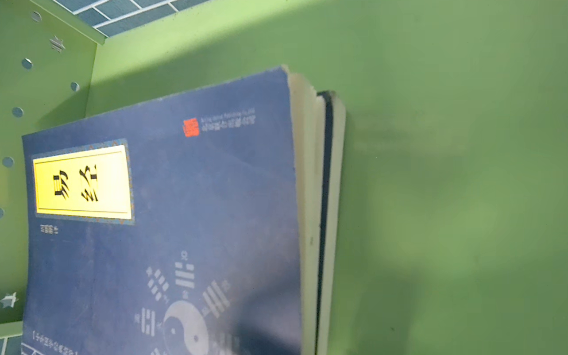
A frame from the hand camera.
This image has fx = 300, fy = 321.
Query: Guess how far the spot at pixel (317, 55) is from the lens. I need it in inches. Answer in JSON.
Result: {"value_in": 5.5}
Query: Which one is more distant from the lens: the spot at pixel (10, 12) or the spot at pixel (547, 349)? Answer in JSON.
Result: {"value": "spot at pixel (10, 12)"}
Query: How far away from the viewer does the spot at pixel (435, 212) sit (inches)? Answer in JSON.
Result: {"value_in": 4.2}
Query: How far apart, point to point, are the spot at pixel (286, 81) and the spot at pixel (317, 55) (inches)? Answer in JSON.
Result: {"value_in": 2.3}
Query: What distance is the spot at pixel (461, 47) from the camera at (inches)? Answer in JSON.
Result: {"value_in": 4.5}
